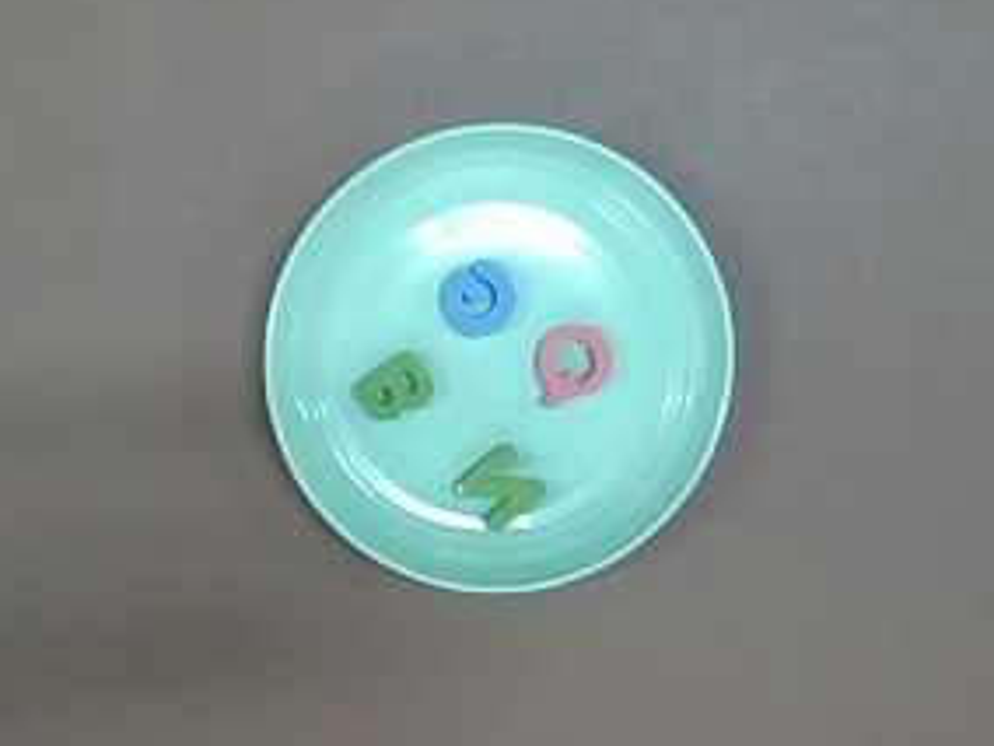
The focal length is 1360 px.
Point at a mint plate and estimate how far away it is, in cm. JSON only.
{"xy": [659, 460], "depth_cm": 58.8}
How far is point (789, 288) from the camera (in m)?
0.586
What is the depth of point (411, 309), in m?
0.588
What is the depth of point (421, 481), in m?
0.604
